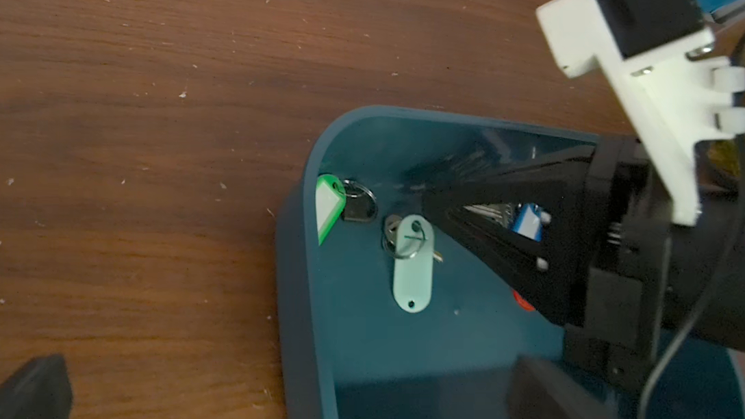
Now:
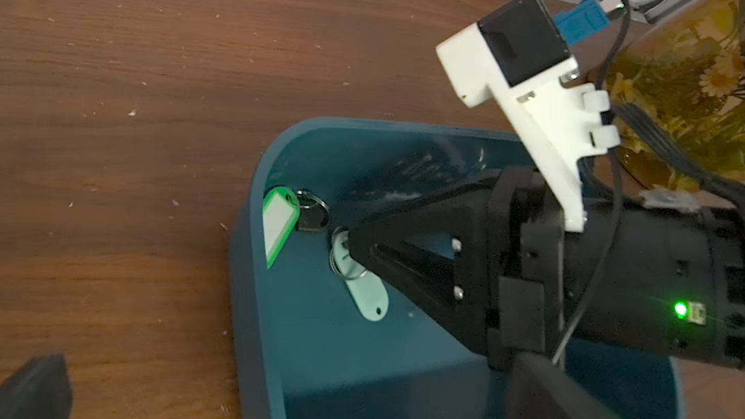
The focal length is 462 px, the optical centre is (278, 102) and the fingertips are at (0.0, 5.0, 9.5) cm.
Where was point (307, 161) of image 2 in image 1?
[356, 150]
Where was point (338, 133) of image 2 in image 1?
[390, 122]
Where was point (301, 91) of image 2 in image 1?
[350, 80]
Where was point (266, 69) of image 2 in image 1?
[314, 56]
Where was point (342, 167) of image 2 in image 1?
[391, 158]
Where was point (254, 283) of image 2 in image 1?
[306, 267]
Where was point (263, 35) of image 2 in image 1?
[313, 22]
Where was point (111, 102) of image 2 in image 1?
[163, 83]
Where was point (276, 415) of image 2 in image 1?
[326, 401]
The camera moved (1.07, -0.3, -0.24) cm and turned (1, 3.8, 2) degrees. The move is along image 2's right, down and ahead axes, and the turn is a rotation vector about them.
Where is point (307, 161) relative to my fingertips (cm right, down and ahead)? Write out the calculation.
Match in image 1: (356, 150)
Lens distortion: small
Corrected for the turn = (356, 150) rotated by (-1, -3.8, -2) degrees = (327, 155)
Disparity in x = 327 − 307 = 20 px
Pixels from centre = 327 − 278 = 49 px
Depth = (focal length × move right − pixels from centre × move ahead) ÷ disparity = (462 × 1.07 − 49 × (-0.24)) ÷ 20 = (494.34 − (-11.76)) ÷ 20 = 506.1 ÷ 20 = 25.3 cm
Right of the camera ≈ 1.6 cm
Down from the camera ≈ 3.0 cm
Offset = (right, down, depth) − fingertips = (1.6, 3.0, 25.3) − (0.0, 5.0, 9.5) = (1.6, -2.0, 15.8) cm
Is that point where the fingertips would close? no
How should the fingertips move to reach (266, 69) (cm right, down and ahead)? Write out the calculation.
Match in image 1: (314, 56)
Lens distortion: small
Corrected for the turn = (314, 56) rotated by (-1, -3.8, -2) degrees = (282, 64)
Disparity in x = 282 − 266 = 16 px
Pixels from centre = 282 − 278 = 4 px
Depth = (focal length × move right − pixels from centre × move ahead) ÷ disparity = (462 × 1.07 − 4 × (-0.24)) ÷ 16 = (494.34 − (-0.96)) ÷ 16 = 495.3 ÷ 16 = 31.0 cm
Right of the camera ≈ -0.8 cm
Down from the camera ≈ -2.0 cm
Offset = (right, down, depth) − fingertips = (-0.8, -2.0, 31.0) − (0.0, 5.0, 9.5) = (-0.8, -7.0, 21.5) cm
Is that point where the fingertips would close? no
